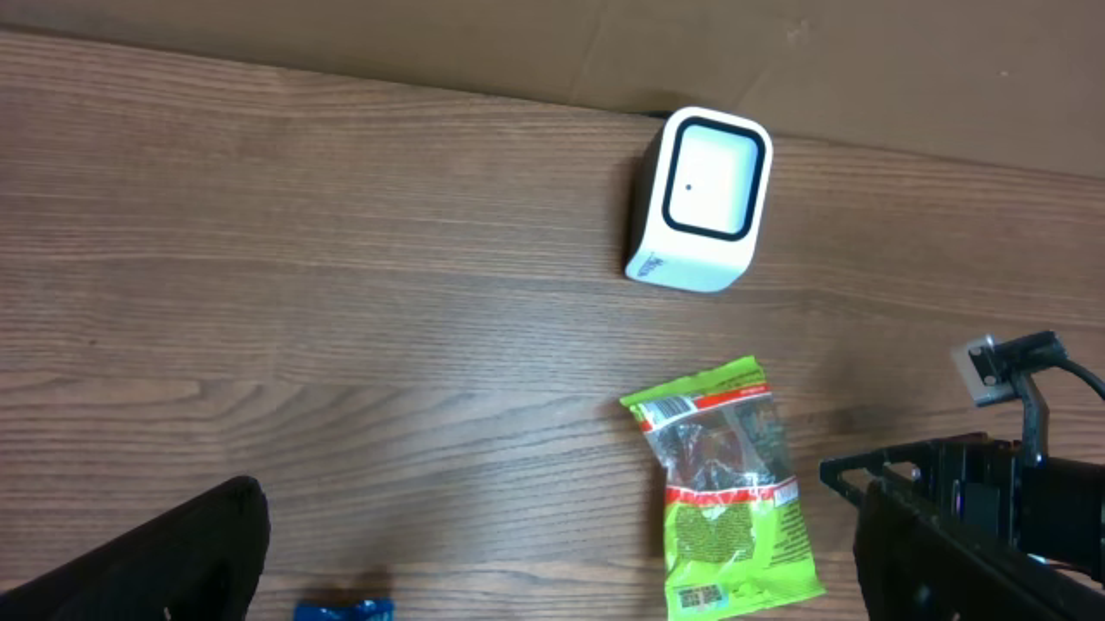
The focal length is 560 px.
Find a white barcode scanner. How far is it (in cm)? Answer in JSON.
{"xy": [700, 192], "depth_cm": 41.7}
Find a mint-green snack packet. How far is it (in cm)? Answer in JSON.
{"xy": [738, 558], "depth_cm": 38.5}
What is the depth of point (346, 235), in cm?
42.6
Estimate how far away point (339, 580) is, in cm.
37.1
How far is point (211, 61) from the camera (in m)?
0.437
